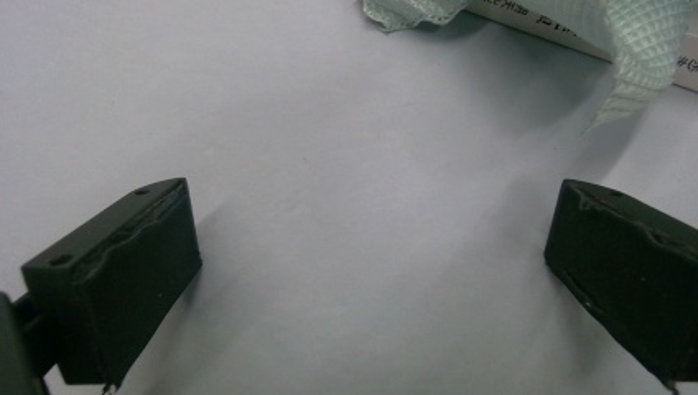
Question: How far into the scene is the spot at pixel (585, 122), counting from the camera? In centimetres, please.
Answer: ~11.2 centimetres

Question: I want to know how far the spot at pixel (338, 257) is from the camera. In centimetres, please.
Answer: ~9.5 centimetres

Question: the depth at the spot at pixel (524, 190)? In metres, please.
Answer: ~0.103 metres

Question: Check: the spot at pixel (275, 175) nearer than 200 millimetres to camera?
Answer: yes

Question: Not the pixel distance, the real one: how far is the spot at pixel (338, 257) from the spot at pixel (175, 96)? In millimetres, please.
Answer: ~75 millimetres

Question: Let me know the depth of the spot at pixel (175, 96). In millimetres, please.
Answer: ~115 millimetres

